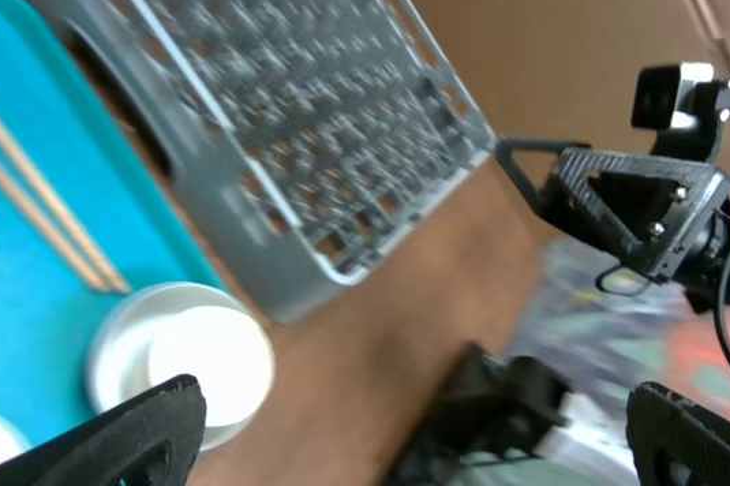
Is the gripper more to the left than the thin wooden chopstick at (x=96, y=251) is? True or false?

False.

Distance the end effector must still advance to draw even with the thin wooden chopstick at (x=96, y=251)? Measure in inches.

8.9 in.

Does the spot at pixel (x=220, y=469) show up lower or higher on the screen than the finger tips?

Lower.

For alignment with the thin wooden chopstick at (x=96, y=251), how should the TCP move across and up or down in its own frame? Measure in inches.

Left: 9.7 in and down: 3.2 in.

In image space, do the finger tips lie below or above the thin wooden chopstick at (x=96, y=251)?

Below.

